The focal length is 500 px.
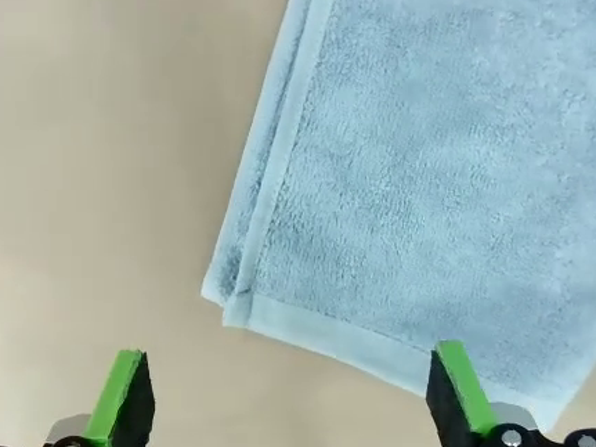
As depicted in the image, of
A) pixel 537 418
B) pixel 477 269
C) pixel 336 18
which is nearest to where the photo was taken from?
pixel 336 18

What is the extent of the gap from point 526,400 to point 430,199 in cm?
11.4

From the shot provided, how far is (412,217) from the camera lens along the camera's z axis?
19.6 cm

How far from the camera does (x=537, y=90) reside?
0.572 feet

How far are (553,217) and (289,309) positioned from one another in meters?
0.118

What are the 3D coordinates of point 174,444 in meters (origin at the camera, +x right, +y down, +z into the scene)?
(-0.066, 0.120, 0.249)

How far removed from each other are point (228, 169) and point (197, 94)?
3.2cm

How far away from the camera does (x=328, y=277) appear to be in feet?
0.681

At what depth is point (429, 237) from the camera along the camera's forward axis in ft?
0.648

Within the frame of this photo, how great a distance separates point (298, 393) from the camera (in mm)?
228

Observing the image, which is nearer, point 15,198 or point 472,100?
point 472,100

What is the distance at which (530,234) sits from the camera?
0.630 ft

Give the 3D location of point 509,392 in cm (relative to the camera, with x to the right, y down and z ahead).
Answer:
(10.1, 8.0, 21.6)

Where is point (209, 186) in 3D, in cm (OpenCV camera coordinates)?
(-3.6, -1.5, 20.2)

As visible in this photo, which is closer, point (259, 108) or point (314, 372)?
point (259, 108)

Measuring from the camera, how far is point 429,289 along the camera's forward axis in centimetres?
20.5

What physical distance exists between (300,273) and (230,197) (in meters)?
0.043

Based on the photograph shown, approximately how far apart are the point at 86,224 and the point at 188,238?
0.163 feet

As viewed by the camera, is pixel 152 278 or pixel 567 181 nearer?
pixel 567 181

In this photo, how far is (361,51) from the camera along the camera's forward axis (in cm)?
17.8

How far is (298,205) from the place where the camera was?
19.9cm

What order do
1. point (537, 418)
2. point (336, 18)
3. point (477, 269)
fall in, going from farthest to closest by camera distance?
1. point (537, 418)
2. point (477, 269)
3. point (336, 18)

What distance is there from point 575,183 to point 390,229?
0.262ft
